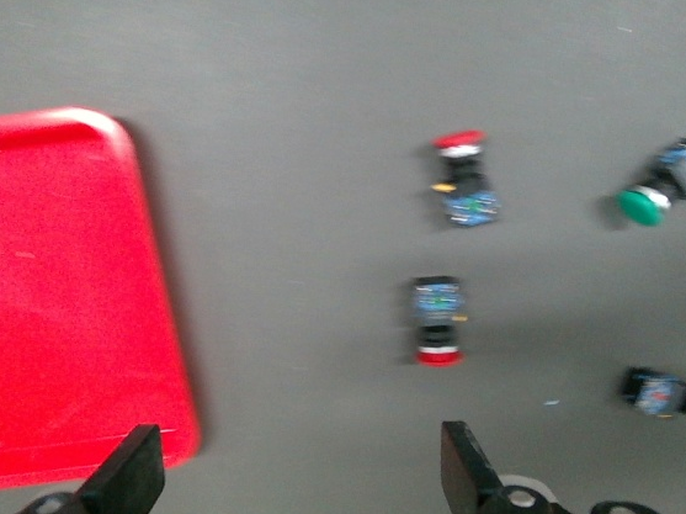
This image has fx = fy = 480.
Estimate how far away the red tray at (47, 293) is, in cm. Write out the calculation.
Real span ~ 34.6 cm
Edges: (27, 113), (71, 480)
Span in the image = sqrt((71 - 27)**2 + (480 - 113)**2) = 370 px
Distance from the camera = focal length * real span / span in the image = 480 * 34.6 / 370 = 44.9 cm
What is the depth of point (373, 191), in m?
0.424
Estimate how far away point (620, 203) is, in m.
0.427
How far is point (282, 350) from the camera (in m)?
0.460
